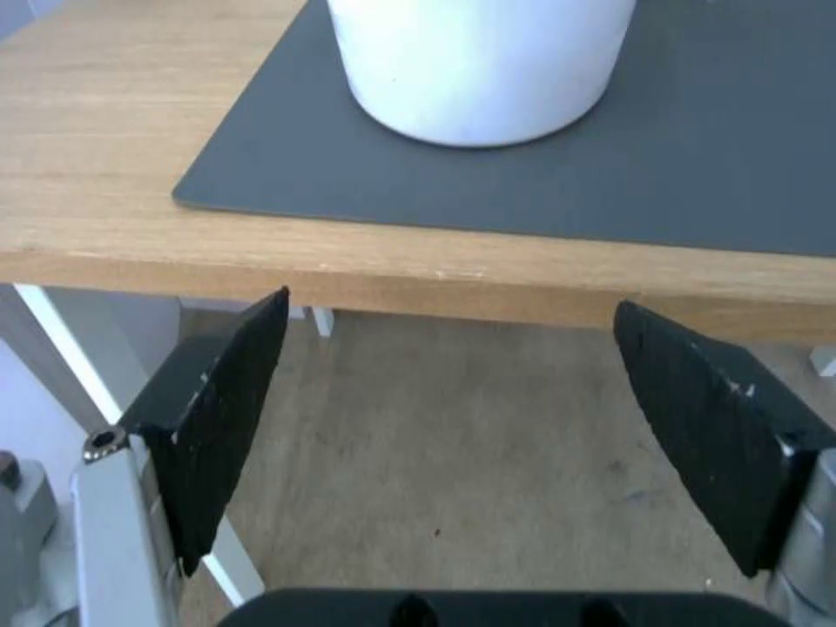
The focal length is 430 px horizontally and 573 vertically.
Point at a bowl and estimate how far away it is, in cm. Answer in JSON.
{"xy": [479, 71], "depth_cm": 21.8}
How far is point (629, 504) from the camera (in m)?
0.888
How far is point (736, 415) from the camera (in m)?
0.083
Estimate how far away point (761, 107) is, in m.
0.264
